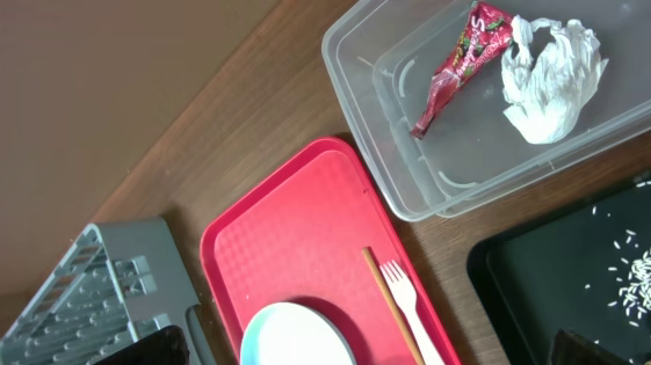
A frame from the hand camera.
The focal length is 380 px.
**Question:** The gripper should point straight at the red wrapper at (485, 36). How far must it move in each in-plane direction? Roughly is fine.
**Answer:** It needs 4 inches to the right and 3 inches up.

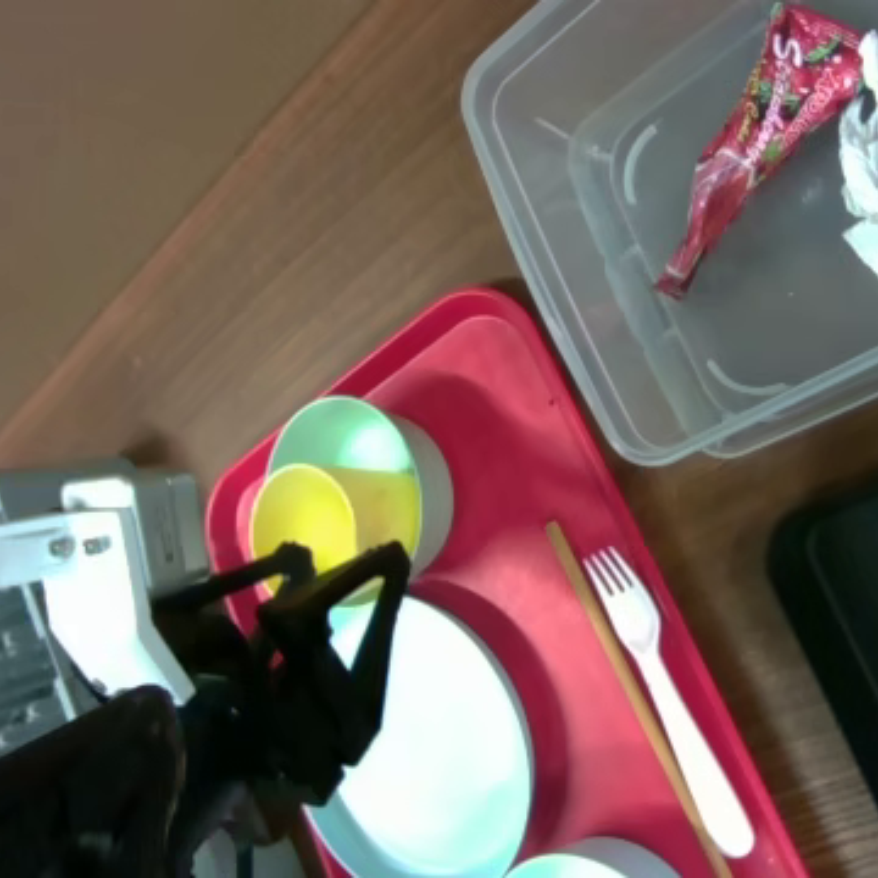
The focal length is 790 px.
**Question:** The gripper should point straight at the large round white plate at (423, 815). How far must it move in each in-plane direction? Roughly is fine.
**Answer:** It needs 3 inches to the left and 13 inches down.

